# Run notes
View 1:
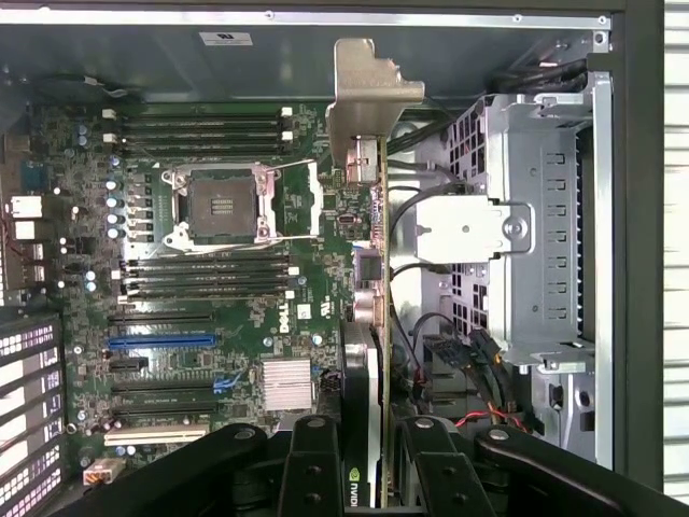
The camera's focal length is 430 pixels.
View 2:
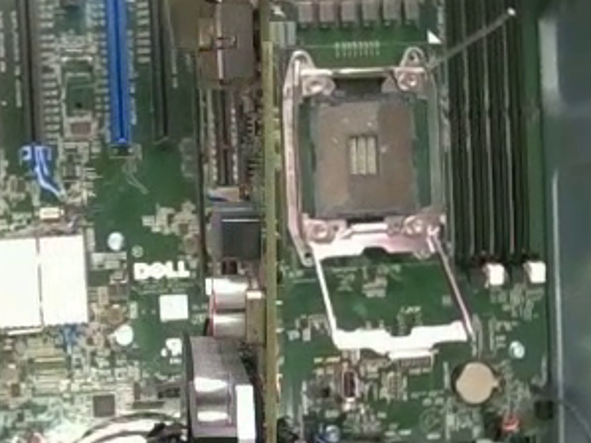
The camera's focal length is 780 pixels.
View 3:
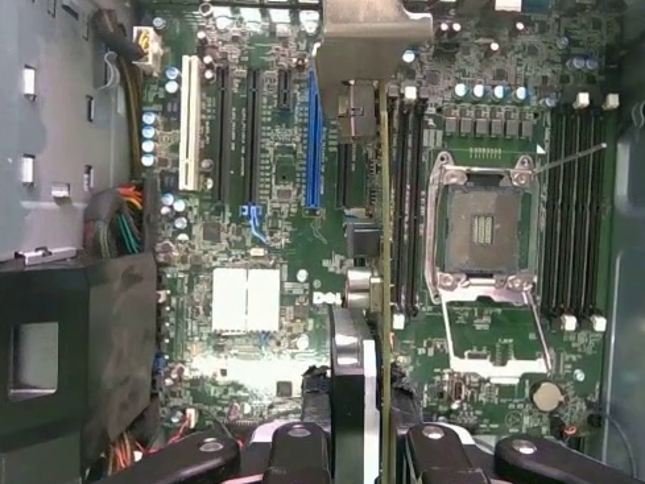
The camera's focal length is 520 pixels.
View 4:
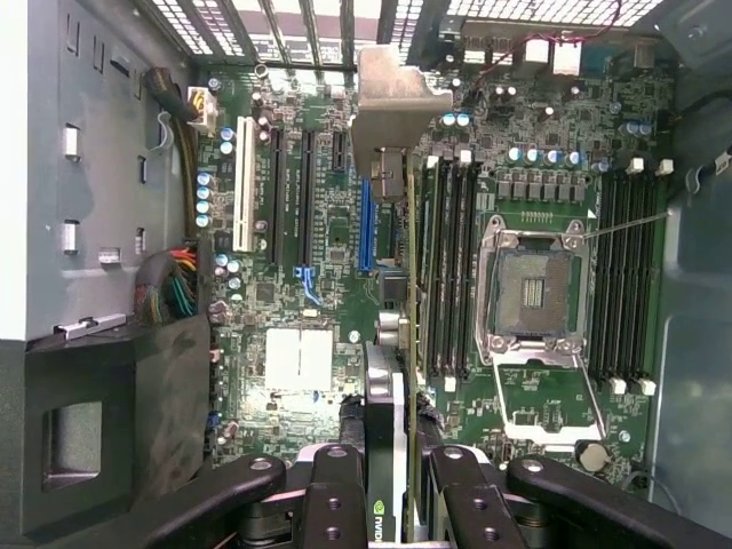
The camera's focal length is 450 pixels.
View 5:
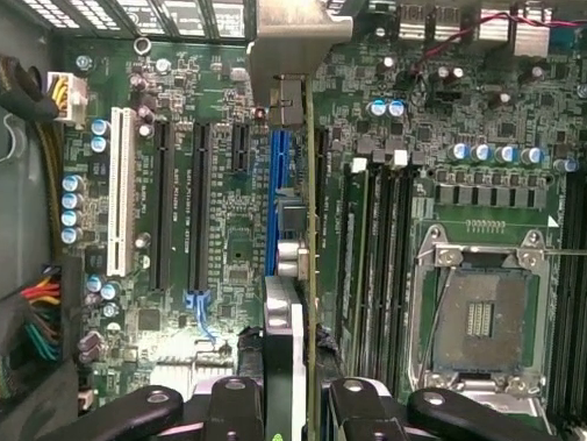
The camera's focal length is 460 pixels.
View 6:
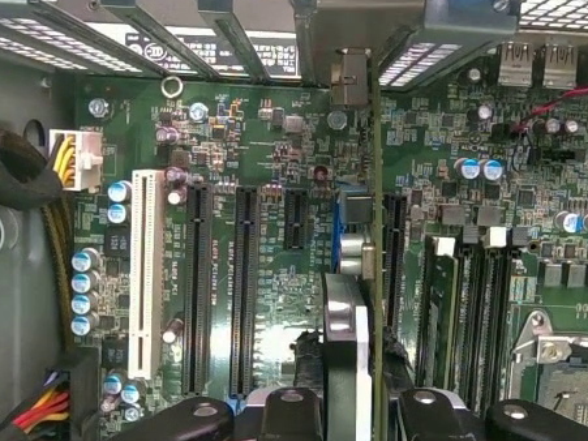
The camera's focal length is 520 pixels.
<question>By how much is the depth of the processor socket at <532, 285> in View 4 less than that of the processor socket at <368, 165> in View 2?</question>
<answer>7.7 centimeters.</answer>
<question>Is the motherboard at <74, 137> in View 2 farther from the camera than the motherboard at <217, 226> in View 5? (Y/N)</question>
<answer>Y.</answer>
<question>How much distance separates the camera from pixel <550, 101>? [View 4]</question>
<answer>30.4 centimeters.</answer>
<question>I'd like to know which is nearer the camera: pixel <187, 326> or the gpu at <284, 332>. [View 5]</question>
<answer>The gpu at <284, 332>.</answer>
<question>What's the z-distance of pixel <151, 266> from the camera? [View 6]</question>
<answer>21.5 centimeters.</answer>
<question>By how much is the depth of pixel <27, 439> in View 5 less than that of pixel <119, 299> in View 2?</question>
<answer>19.0 centimeters.</answer>
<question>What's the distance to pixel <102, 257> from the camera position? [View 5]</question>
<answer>23.7 centimeters.</answer>
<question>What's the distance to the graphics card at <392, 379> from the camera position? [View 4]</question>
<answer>13.9 centimeters.</answer>
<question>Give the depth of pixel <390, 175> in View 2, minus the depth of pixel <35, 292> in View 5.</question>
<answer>18.7 centimeters.</answer>
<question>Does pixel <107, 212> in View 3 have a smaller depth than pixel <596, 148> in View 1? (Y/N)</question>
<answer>N.</answer>
